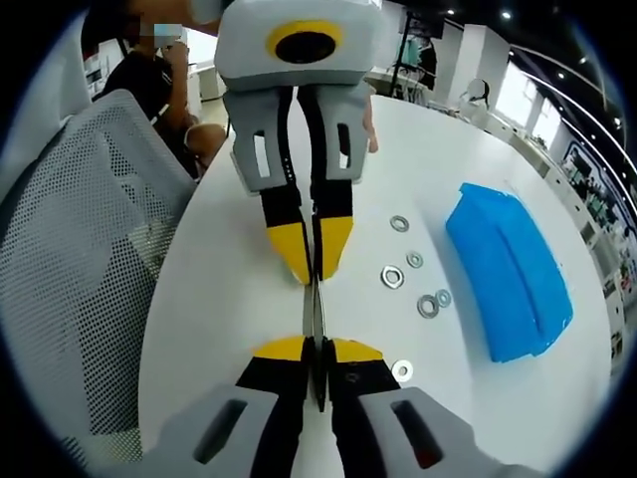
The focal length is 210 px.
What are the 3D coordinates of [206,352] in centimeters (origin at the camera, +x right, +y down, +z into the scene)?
(-7.3, 7.0, 10.8)

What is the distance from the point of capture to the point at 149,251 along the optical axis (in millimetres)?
163

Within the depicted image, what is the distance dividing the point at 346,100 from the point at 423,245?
0.14 meters

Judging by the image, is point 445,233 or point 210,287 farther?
point 445,233

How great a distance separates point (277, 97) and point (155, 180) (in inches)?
6.56

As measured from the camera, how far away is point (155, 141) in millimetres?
149

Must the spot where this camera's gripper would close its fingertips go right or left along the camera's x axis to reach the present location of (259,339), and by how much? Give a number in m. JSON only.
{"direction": "left", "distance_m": 0.042}

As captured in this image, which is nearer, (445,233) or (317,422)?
(317,422)

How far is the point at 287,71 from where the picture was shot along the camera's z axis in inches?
2.83

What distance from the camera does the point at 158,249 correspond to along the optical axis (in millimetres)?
172

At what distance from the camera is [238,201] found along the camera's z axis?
7.52 inches

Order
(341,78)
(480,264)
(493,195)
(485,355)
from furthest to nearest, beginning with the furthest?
(493,195) → (480,264) → (485,355) → (341,78)

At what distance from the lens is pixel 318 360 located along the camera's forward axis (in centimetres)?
11.3

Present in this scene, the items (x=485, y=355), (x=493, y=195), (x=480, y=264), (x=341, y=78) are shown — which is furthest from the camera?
(x=493, y=195)

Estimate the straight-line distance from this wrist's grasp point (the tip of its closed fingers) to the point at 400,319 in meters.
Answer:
0.06

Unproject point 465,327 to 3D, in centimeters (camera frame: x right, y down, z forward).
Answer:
(11.8, 6.8, 13.1)

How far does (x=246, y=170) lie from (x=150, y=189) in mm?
149

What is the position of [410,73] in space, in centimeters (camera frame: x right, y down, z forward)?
(93.5, -176.0, 148.4)

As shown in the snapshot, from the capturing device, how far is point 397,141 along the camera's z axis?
31.7cm

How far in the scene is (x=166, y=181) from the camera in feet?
0.58

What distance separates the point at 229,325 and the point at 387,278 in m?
0.12

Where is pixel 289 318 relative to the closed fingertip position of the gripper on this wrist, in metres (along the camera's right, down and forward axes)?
(-0.024, -0.013, 0.005)

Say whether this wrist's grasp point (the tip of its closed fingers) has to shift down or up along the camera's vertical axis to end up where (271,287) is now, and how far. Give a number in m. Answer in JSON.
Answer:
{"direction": "up", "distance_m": 0.031}

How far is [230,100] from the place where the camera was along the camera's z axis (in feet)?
0.28

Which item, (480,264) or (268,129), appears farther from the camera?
(480,264)

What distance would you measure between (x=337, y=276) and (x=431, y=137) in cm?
40.6

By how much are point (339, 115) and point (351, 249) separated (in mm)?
102
